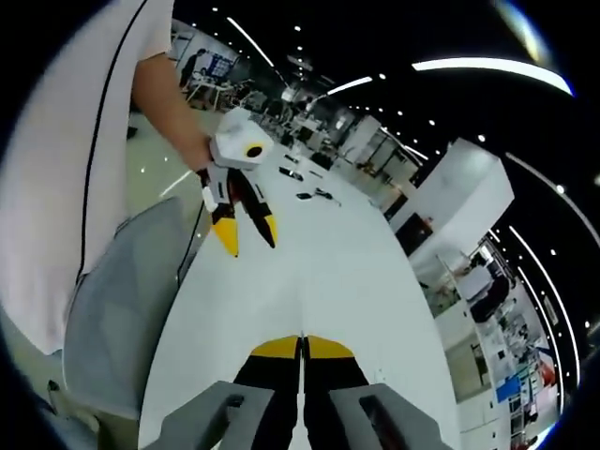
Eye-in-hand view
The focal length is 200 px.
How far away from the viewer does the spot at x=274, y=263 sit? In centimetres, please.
58.8 cm
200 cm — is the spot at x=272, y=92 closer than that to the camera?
Nope
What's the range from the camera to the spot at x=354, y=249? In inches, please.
36.3 in
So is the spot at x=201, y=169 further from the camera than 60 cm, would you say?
Nope
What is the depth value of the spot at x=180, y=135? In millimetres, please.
234 mm
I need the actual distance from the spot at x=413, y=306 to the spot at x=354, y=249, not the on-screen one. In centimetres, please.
44.3 cm
